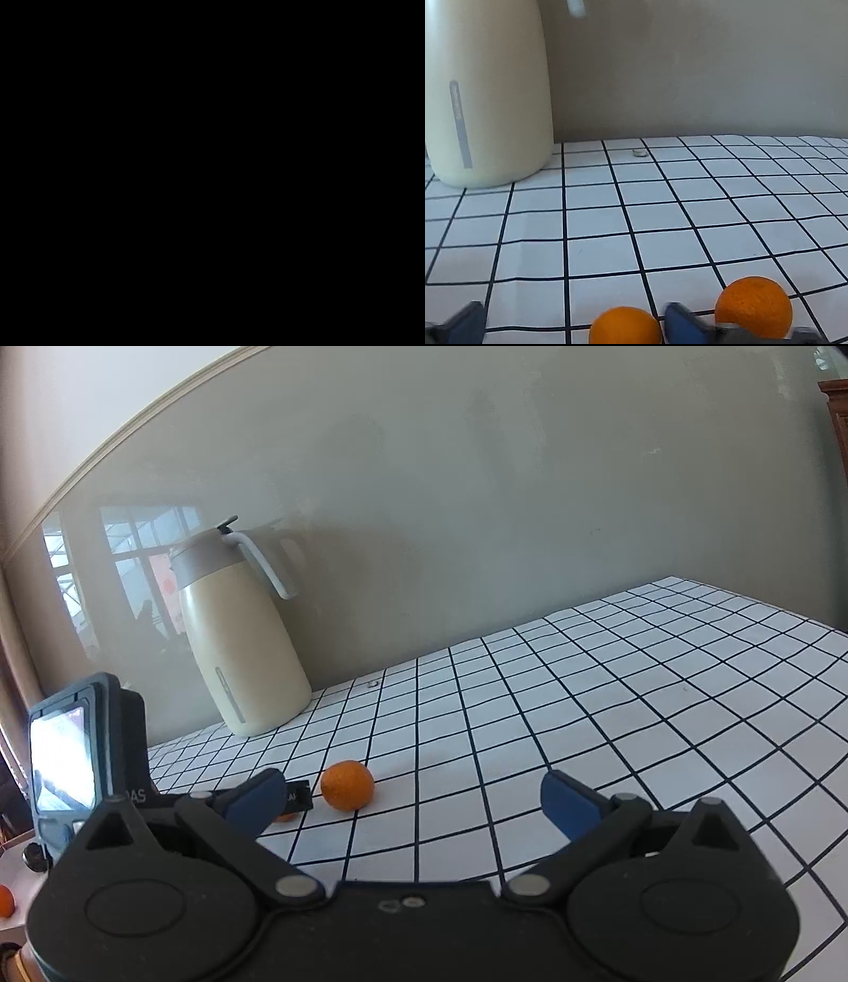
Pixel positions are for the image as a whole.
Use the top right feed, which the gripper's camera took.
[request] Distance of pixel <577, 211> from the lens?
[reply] around 27.0 centimetres
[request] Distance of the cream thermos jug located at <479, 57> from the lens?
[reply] around 25.4 centimetres
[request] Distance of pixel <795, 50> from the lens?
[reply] around 43.3 centimetres
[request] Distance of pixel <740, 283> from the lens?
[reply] around 16.1 centimetres
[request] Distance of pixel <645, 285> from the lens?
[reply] around 19.8 centimetres
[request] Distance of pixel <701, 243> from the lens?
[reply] around 23.7 centimetres
